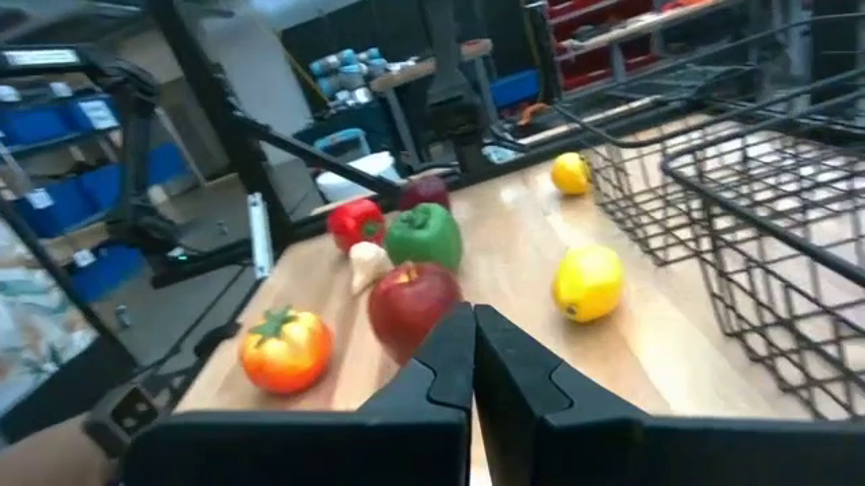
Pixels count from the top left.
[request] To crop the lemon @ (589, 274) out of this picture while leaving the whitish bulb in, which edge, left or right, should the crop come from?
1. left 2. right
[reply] 2. right
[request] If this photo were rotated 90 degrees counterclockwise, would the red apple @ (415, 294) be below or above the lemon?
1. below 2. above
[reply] 1. below
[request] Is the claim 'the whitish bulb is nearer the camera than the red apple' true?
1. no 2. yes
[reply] 1. no
